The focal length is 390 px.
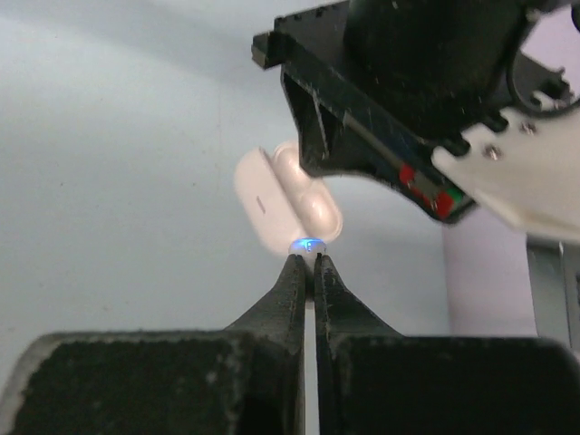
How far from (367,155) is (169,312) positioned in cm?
28.3

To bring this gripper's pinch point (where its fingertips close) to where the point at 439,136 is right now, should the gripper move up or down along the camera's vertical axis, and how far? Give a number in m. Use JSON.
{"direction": "up", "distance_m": 0.041}

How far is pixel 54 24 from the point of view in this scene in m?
0.362

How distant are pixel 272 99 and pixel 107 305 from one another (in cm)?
30.0

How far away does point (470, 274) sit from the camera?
587mm

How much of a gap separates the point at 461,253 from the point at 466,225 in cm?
4.6

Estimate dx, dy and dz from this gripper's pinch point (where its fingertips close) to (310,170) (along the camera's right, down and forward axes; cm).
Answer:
(0.4, -4.5, 7.7)

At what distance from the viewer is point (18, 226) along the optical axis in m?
0.312

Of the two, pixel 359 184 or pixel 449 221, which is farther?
pixel 359 184

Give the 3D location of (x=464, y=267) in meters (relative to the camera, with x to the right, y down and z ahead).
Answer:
(0.275, 0.079, 0.597)

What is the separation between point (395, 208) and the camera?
575mm

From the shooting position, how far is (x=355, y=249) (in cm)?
51.0

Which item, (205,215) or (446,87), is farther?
(205,215)

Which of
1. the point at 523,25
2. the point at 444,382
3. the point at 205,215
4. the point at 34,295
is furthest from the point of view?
the point at 205,215

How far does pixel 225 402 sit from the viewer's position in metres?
0.031

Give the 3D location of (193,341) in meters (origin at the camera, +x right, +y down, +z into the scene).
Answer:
(-0.009, 0.011, 0.035)

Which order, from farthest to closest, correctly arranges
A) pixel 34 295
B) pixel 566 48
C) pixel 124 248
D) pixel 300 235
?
pixel 566 48
pixel 124 248
pixel 34 295
pixel 300 235

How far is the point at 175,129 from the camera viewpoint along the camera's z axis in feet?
1.328

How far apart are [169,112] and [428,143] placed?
348 millimetres

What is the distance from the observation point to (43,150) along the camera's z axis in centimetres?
33.4

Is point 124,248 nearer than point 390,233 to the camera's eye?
Yes

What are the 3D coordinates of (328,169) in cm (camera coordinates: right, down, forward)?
(2.1, -2.6, 20.8)

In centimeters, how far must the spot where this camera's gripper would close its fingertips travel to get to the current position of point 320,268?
2.5

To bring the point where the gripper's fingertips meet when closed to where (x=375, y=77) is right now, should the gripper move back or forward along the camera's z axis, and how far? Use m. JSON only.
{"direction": "back", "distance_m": 0.026}

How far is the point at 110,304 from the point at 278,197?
20.8 centimetres

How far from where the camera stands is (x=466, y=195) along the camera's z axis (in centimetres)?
11.2

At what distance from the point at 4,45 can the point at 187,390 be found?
0.411 meters
